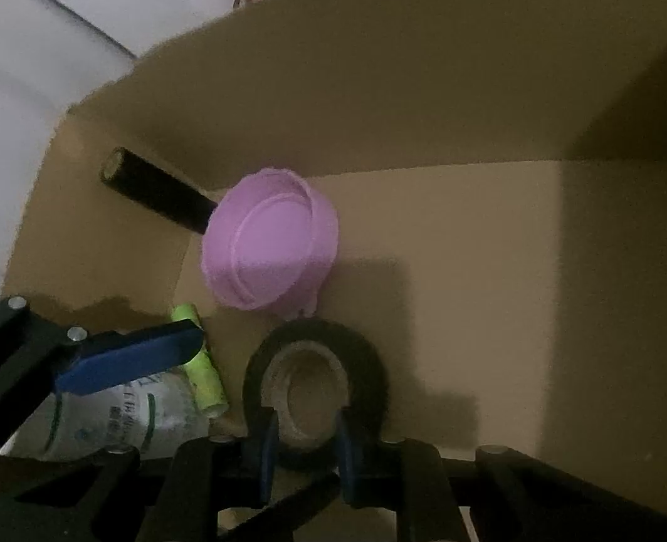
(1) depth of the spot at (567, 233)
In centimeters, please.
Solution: 17.5 cm
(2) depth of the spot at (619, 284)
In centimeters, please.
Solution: 15.8 cm
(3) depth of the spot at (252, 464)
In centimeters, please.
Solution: 9.2 cm
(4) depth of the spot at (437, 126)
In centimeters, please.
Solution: 18.7 cm
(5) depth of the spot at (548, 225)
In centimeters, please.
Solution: 18.0 cm
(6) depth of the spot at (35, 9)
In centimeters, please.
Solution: 79.6 cm
